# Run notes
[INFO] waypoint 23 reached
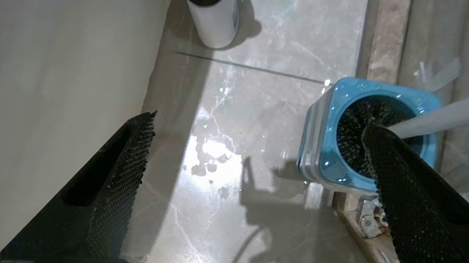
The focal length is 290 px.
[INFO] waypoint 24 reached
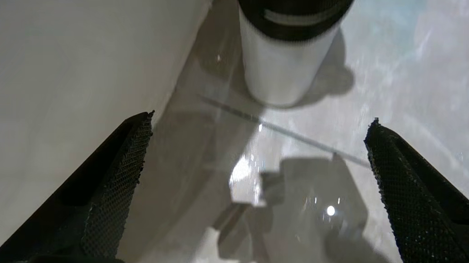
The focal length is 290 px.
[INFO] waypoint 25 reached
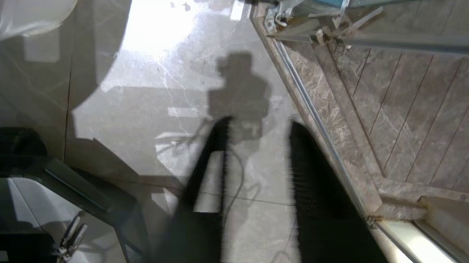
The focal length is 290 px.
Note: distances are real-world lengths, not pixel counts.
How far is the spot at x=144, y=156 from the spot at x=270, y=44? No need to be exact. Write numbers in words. Thirty-nine centimetres.
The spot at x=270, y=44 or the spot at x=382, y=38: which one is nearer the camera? The spot at x=382, y=38.
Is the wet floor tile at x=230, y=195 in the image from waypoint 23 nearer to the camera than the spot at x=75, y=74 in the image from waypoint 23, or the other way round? The spot at x=75, y=74 in the image from waypoint 23.
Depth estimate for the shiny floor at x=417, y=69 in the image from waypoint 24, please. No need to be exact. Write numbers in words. Twenty-seven centimetres.
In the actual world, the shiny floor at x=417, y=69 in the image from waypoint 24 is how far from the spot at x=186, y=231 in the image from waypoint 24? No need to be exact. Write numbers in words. Twenty-six centimetres.
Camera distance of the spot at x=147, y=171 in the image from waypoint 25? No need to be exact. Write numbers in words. Seventy centimetres.
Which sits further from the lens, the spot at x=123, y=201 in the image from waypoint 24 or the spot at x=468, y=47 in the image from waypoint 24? The spot at x=468, y=47 in the image from waypoint 24.
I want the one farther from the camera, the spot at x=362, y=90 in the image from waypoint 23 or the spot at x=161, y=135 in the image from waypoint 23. The spot at x=161, y=135 in the image from waypoint 23.
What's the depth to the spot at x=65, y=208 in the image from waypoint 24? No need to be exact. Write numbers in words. Seven centimetres.
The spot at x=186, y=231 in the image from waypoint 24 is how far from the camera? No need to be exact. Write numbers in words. Twenty-six centimetres.
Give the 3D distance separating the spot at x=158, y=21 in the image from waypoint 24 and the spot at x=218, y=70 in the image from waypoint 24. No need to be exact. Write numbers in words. Eight centimetres.
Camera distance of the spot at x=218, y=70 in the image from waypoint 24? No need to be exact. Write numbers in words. Twenty-eight centimetres.
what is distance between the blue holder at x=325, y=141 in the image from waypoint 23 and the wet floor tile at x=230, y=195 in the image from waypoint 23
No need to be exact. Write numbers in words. Twenty-two centimetres.
